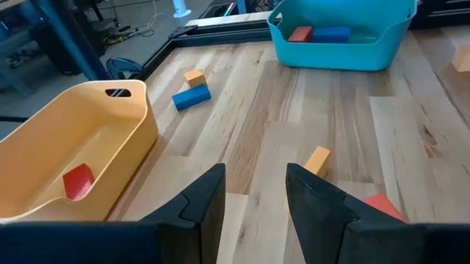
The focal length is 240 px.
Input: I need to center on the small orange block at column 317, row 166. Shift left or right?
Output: I'm going with right.
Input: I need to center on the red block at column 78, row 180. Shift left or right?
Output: I'm going with left.
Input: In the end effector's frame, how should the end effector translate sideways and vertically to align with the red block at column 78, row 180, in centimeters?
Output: Aligning the claw with the red block at column 78, row 180 in the end effector's frame takes 21 cm to the left and 10 cm down.
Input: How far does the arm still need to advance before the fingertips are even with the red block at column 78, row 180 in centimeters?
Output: The red block at column 78, row 180: 16 cm.
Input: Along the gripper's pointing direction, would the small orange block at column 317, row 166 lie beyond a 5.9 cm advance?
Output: yes
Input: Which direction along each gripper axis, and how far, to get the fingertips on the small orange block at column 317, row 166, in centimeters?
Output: Shift 7 cm to the right, 5 cm down and 11 cm forward.
